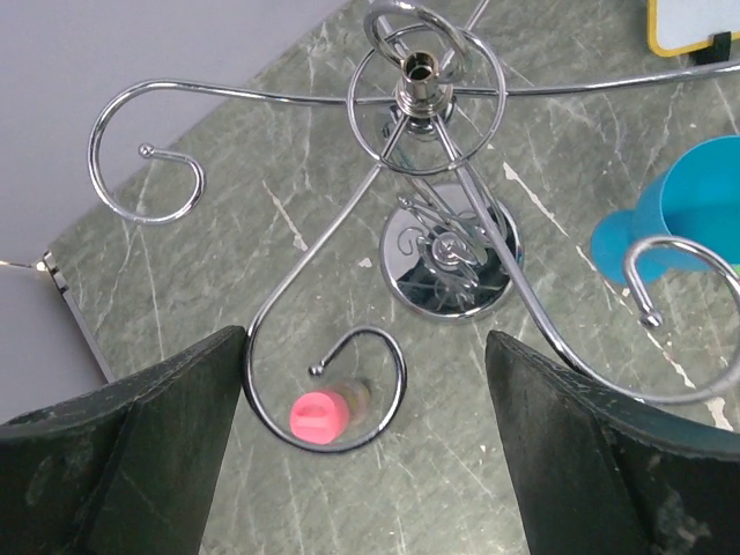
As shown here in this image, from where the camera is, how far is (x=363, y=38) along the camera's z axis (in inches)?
20.49

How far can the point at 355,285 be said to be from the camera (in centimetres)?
48.8

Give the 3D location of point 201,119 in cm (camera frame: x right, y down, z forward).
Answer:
(-20.5, -19.7, 55.1)

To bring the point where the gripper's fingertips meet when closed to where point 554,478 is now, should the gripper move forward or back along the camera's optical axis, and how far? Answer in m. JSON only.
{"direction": "back", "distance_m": 0.055}

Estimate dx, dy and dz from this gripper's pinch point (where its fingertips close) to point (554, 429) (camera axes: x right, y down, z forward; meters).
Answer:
(0.037, 0.012, -0.055)

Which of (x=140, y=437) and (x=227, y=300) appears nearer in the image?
(x=140, y=437)

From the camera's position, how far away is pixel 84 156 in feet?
1.634

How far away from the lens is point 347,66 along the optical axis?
1.709ft

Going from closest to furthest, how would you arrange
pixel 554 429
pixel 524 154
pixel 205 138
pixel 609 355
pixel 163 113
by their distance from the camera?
pixel 554 429 < pixel 609 355 < pixel 524 154 < pixel 163 113 < pixel 205 138

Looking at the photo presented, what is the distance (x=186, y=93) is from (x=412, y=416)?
43.5cm

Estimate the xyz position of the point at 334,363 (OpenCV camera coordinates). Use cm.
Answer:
(-3.6, 8.8, 48.2)

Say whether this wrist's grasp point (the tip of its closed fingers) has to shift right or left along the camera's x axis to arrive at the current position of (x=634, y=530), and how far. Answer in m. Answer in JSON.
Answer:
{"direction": "right", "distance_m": 0.038}

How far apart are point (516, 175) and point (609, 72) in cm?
14.3

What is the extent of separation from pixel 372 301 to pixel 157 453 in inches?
15.53

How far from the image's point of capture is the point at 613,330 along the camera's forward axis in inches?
17.00

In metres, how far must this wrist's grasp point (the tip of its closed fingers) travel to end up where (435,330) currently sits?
0.324

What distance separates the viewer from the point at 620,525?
0.229 feet

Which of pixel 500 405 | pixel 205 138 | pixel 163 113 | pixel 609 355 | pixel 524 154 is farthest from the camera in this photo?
pixel 205 138

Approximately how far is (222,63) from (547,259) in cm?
41.2

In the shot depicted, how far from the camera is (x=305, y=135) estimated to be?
0.521m

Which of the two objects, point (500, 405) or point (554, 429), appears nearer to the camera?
point (554, 429)

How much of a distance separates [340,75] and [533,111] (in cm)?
22.0

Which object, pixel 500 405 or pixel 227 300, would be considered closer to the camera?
pixel 500 405

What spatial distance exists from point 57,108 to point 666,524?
21.27 inches

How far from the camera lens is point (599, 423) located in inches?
3.00

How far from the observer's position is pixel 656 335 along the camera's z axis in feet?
1.390

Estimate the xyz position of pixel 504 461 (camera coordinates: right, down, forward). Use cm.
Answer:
(13.2, 17.6, 43.7)
